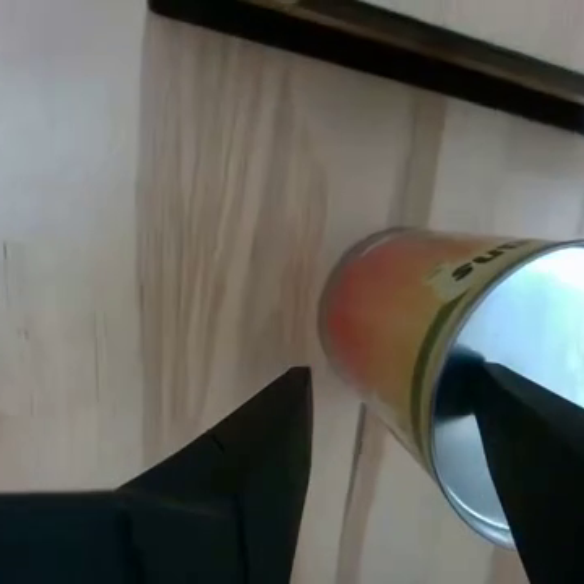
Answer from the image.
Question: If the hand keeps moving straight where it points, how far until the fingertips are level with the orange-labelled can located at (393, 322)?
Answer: approx. 0.7in

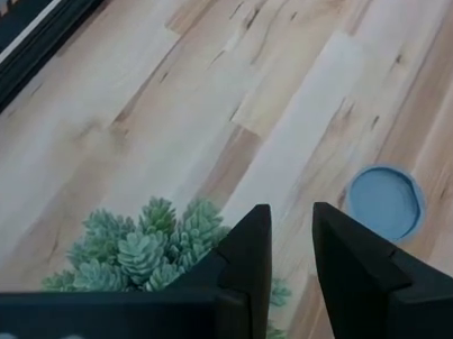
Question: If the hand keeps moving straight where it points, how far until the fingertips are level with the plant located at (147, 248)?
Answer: approx. 2.1in

